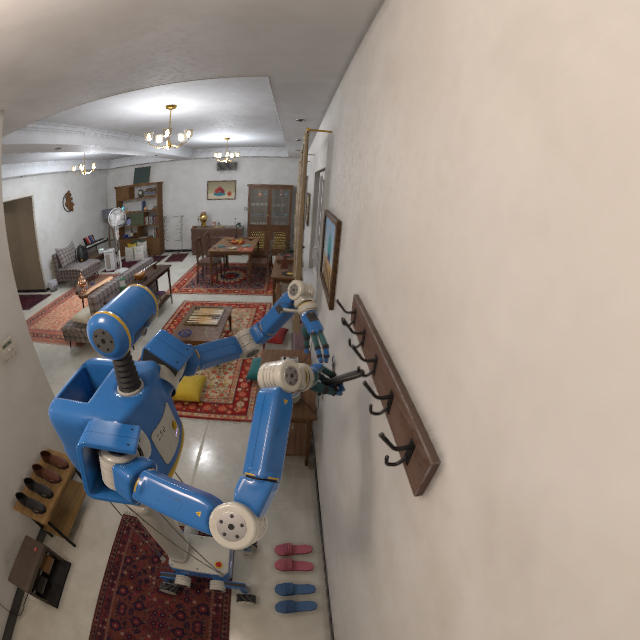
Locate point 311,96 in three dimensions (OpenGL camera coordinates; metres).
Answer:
(-0.063, 1.655, -1.806)

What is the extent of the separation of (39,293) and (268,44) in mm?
7758

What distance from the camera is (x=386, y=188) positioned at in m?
0.716

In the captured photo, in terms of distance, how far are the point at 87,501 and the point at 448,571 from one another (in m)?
2.621

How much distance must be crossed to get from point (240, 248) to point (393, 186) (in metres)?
5.534

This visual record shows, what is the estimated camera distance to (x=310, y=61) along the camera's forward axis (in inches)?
45.53

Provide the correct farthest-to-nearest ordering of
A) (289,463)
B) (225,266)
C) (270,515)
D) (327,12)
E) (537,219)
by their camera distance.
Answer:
(225,266)
(289,463)
(270,515)
(327,12)
(537,219)

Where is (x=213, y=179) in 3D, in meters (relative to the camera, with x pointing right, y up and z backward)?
(-3.038, 4.008, -7.596)

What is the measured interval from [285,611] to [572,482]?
76.37 inches

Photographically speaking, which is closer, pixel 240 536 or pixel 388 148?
pixel 240 536

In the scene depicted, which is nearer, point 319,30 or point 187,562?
point 319,30

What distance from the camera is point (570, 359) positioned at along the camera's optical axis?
194 millimetres

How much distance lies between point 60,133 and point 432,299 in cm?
418.7

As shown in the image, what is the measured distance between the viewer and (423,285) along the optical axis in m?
0.514

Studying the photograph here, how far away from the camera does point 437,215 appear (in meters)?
0.452

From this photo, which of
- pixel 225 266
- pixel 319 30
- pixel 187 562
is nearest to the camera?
pixel 319 30

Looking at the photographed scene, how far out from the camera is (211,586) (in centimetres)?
111.3

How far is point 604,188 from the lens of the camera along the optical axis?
0.475 feet

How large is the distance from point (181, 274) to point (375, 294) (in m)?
6.680

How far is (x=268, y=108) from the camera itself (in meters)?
2.976

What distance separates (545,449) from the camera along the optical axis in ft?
0.682

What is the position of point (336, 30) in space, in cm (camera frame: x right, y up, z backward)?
(6.6, 115.9, -81.0)

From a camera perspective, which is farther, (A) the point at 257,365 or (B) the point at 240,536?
(A) the point at 257,365
